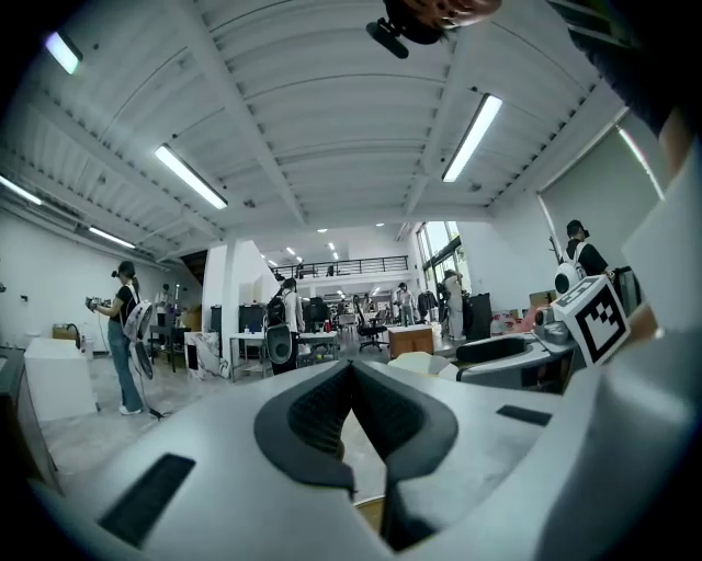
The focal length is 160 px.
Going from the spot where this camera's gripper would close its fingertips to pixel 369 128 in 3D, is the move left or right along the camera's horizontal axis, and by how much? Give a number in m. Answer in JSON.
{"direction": "right", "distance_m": 0.212}

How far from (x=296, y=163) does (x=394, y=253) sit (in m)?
4.555

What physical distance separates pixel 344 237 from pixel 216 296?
4.266 m

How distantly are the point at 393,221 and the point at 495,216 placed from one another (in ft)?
7.525

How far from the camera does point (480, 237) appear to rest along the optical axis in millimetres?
3305

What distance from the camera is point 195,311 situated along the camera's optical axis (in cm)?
295.8

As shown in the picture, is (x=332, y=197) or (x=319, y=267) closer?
(x=332, y=197)

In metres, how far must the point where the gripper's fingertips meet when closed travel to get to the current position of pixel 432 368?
2.326

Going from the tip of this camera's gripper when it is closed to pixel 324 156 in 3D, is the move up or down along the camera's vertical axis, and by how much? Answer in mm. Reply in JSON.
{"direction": "up", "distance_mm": 1596}

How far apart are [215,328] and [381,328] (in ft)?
11.468

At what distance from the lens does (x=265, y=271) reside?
516.0 cm

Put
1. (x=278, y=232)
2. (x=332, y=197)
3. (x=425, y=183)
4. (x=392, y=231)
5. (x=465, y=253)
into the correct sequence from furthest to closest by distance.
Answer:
(x=392, y=231) → (x=465, y=253) → (x=278, y=232) → (x=332, y=197) → (x=425, y=183)

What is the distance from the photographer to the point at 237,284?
2.977m

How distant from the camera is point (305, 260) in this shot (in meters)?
6.001

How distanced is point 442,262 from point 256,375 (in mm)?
6430

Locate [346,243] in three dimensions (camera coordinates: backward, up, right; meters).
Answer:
(-5.880, 1.278, -0.108)

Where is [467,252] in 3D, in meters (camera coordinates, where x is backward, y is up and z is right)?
(-3.867, 0.716, 3.195)

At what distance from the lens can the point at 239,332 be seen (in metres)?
2.886

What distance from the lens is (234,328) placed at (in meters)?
2.749

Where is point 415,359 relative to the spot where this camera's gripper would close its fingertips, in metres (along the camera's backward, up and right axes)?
(-1.913, -1.046, 0.887)

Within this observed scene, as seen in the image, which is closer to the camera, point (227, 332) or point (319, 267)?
point (227, 332)

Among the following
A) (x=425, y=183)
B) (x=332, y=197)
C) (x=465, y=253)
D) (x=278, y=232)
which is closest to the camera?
(x=425, y=183)

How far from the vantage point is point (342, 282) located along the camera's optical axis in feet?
18.980

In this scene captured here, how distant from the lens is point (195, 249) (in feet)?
10.101

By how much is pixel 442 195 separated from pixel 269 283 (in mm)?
4763

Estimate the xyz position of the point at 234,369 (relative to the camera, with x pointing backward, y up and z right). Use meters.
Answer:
(-2.551, -1.739, -2.191)
